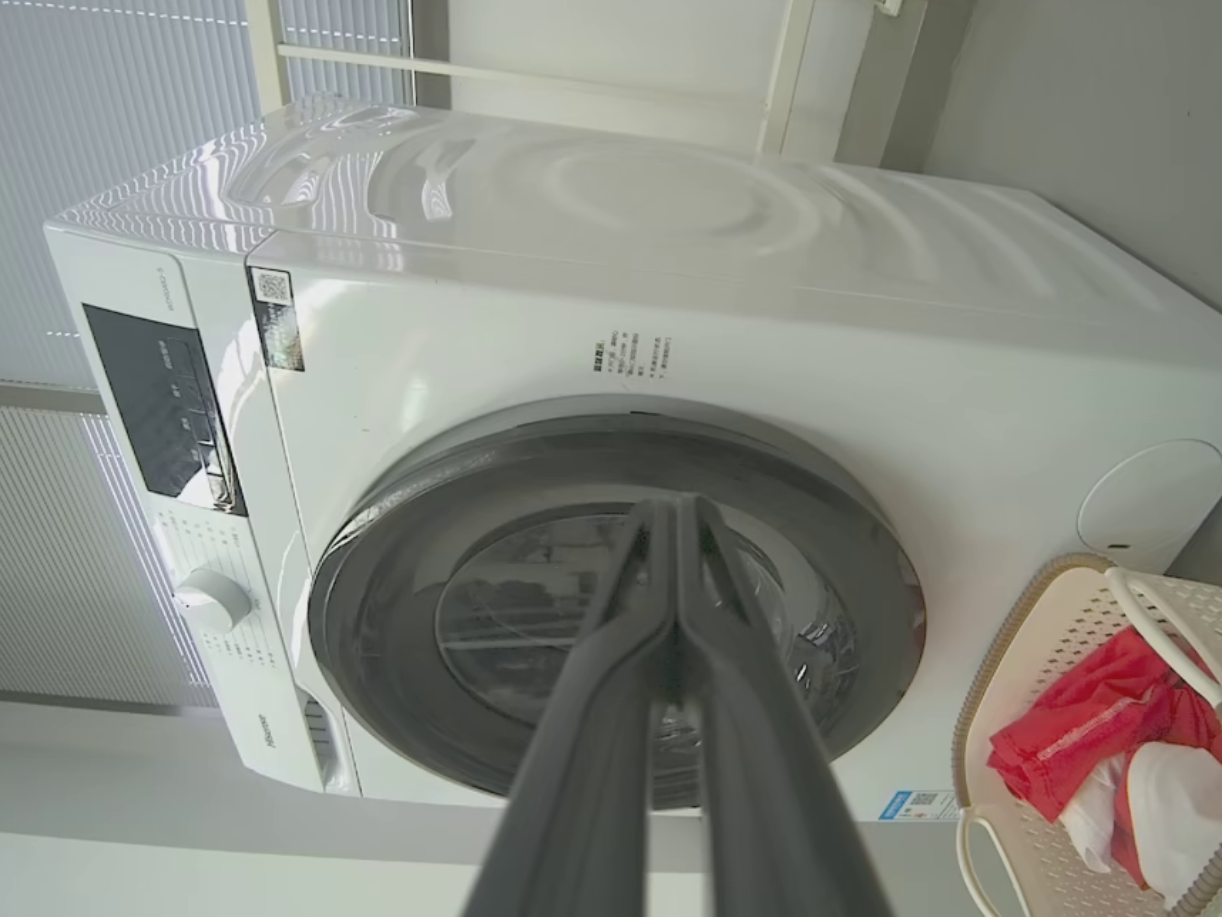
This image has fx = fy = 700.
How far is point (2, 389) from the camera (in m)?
1.45
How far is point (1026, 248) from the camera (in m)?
0.60
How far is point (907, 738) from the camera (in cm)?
60.7
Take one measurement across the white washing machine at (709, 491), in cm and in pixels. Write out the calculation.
True size ≈ 74.8 cm
Endpoints: (112, 417), (1178, 550)
Size in pixels = sqrt((1178 - 112)^2 + (550 - 417)^2) = 1074 px
